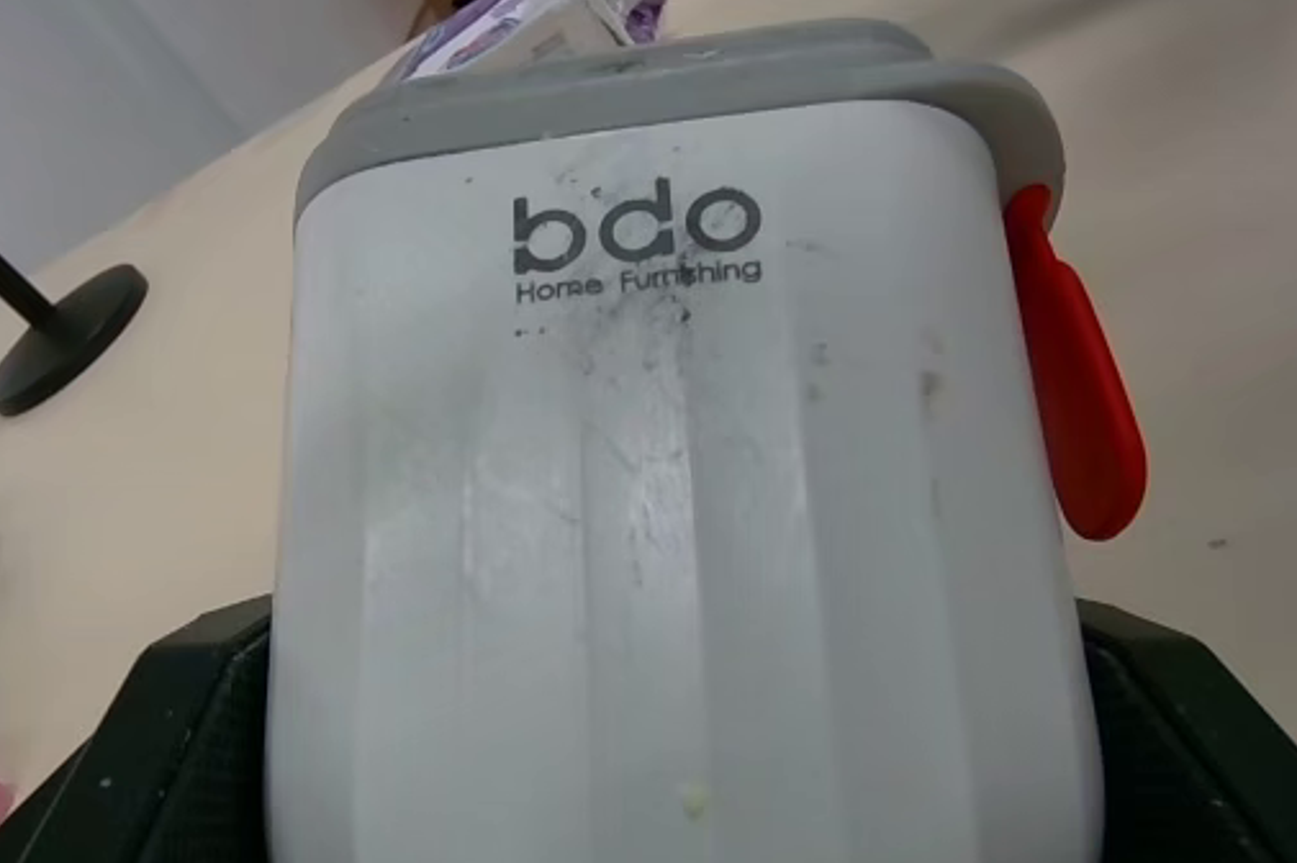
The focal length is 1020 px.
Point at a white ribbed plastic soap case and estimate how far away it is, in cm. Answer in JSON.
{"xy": [674, 586], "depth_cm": 6.9}
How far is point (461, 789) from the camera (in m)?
0.068
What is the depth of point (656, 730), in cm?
6.7
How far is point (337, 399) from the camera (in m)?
0.081
